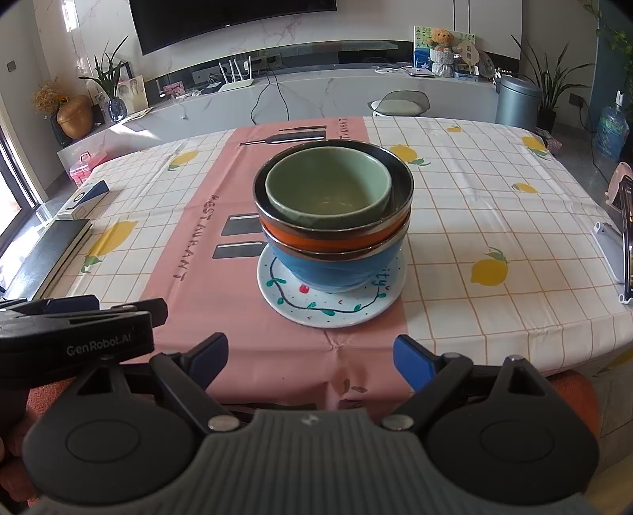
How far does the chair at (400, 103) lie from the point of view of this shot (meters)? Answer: 1.203 m.
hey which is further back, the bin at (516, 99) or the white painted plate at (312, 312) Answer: The bin.
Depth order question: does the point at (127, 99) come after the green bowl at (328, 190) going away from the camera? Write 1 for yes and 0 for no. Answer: 1
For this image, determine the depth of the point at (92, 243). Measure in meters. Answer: 0.412 m.
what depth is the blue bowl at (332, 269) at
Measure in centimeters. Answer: 21.8 cm.
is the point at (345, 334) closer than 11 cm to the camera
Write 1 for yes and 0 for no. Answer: 0
